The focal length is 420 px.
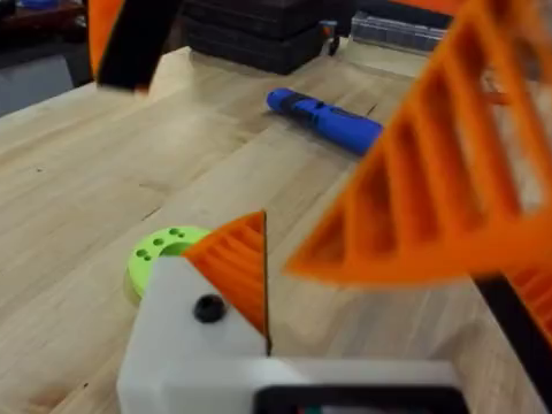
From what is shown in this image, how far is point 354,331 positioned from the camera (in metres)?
0.346

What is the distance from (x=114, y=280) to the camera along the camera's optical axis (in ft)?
1.210

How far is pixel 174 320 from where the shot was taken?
0.432 feet

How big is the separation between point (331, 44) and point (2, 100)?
1161 mm

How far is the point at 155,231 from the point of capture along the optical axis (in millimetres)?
421

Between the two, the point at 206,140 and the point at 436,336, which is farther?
the point at 206,140

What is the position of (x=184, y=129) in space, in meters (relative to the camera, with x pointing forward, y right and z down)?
(0.591, -0.130, -0.110)

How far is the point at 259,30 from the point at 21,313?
599mm

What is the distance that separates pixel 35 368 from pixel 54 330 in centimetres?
3.2

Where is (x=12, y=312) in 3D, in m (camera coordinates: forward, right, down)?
(0.333, -0.214, 0.085)

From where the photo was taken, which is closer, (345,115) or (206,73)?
(345,115)

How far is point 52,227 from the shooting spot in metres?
0.416

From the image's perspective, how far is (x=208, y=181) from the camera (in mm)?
497

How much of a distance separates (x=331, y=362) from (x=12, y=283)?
1.189 ft

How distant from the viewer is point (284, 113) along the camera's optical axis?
0.627m

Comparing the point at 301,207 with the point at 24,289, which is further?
the point at 301,207

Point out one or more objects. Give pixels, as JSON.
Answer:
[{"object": "big blurred orange ribbed wedge", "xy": [452, 173]}]

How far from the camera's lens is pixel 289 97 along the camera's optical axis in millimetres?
622
